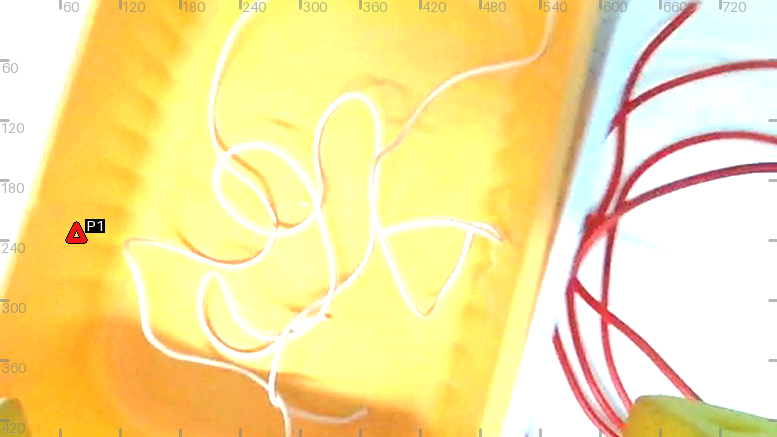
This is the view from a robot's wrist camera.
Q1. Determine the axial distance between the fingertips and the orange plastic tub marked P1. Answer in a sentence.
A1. Measured along the approach axis, the fingertips are short of the orange plastic tub marked P1 by 12.6 cm.

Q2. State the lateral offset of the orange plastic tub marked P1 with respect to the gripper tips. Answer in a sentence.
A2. To be in line with the orange plastic tub marked P1, the fingertips should slide 9.1 cm left.

